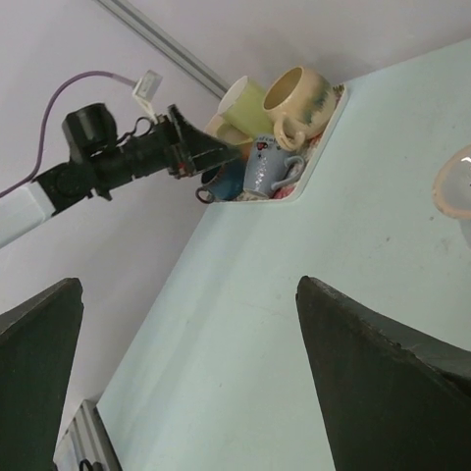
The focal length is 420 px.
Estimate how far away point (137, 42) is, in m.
0.87
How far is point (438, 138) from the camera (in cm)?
45.5
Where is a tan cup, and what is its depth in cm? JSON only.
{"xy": [301, 100], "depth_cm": 60.5}
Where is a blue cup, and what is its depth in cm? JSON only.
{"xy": [223, 179], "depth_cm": 76.2}
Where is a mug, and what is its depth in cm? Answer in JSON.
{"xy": [272, 161], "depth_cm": 67.4}
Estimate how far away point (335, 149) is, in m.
0.61
